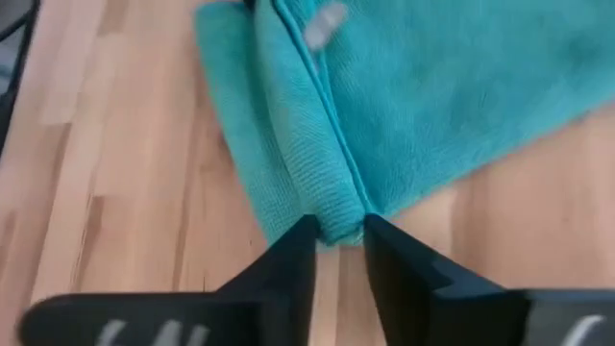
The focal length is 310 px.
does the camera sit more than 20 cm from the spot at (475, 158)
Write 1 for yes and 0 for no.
0
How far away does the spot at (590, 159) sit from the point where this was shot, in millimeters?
Roughly 101 mm.
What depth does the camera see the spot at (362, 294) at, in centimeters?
Roughly 12.2 cm.
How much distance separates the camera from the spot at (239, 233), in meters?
Roughly 0.149 m.
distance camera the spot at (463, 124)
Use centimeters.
Roughly 11.4 cm.
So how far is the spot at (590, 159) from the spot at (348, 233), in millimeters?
Roughly 83 mm.
